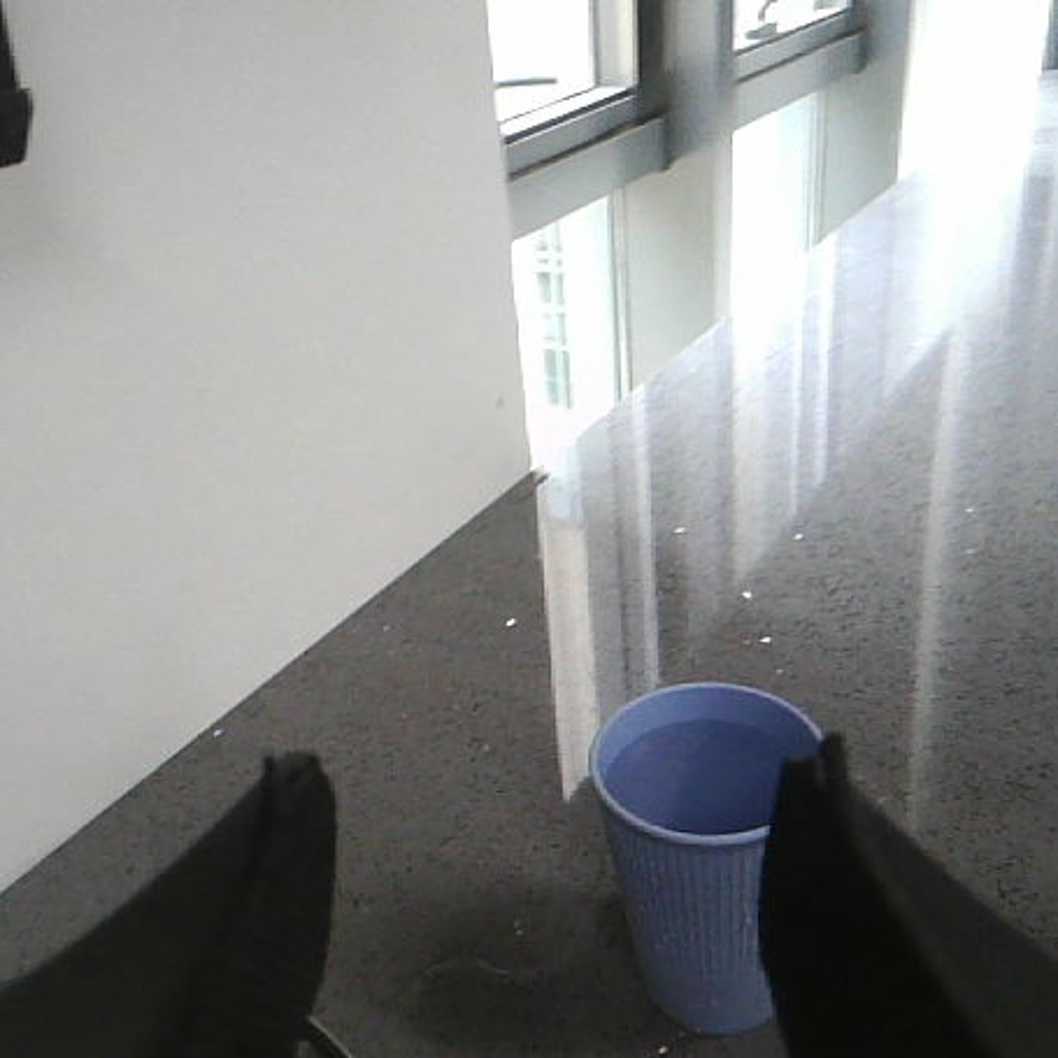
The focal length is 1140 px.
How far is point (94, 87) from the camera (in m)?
0.476
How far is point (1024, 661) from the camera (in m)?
0.607
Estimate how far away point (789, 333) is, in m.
1.081
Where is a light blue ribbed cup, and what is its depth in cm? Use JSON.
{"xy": [687, 761], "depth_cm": 43.4}
